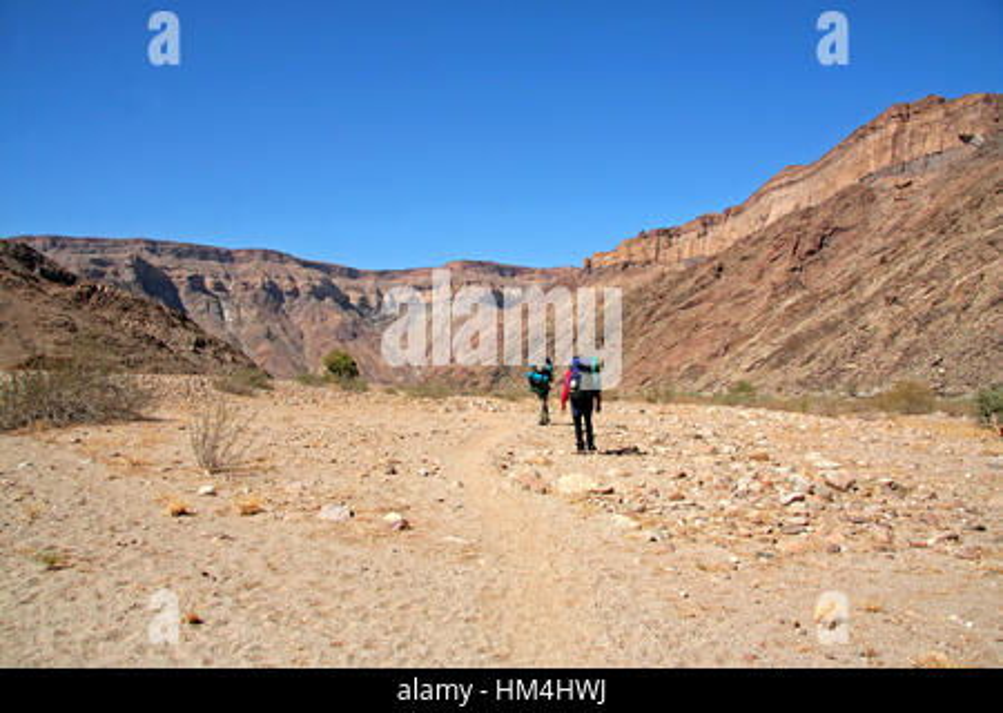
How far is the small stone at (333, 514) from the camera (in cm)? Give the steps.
Opposite edges: (317, 513), (354, 513)
Physical size ≈ 36.1 cm
Size in pixels = 354 − 317 = 37 px
Focal length ≈ 610 px
Distance from the camera = focal length × physical size ÷ size in pixels = 610 × 36.1 ÷ 37 = 595.2 cm
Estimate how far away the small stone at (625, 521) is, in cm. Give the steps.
Opposite edges: (610, 517), (639, 527)
Physical size ≈ 30.2 cm
Size in pixels = √((639 − 610)² + (527 − 517)²) = 31 px
Distance from the camera = focal length × physical size ÷ size in pixels = 610 × 30.2 ÷ 31 = 594.3 cm
